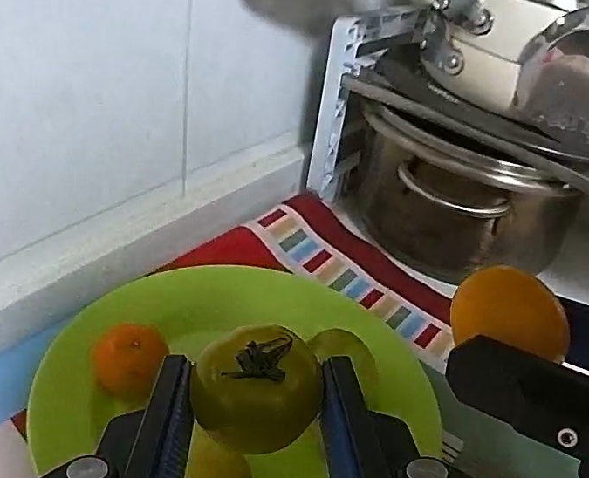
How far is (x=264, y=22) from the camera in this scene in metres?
0.360

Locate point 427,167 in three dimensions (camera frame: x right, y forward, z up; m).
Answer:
(0.094, 0.367, 0.050)

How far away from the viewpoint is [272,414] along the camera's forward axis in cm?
10.4

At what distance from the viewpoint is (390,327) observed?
1.188 feet

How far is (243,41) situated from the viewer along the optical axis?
35.3 cm

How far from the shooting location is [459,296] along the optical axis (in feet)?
0.465

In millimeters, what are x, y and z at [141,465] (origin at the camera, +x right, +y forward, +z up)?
(-24, 79, -37)

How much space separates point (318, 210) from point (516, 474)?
25.4 cm

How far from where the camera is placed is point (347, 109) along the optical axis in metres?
0.426

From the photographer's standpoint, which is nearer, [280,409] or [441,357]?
[280,409]

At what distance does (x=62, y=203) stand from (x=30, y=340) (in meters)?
0.084

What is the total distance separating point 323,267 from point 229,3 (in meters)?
0.199

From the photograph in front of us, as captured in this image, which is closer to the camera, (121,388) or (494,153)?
(121,388)

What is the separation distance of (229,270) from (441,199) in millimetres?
155

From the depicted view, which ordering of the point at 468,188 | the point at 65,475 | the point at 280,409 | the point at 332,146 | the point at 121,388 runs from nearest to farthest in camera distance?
the point at 65,475, the point at 280,409, the point at 121,388, the point at 468,188, the point at 332,146

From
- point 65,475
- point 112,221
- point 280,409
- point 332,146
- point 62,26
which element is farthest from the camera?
point 332,146

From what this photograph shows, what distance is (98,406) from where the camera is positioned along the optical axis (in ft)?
0.863

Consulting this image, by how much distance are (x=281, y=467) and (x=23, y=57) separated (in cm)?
24.6

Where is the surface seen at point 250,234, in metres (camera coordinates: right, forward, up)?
(-0.032, 0.397, 0.004)

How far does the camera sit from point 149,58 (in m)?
0.295

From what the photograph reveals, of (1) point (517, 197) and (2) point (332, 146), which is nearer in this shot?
(1) point (517, 197)

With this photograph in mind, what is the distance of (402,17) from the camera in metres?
0.435
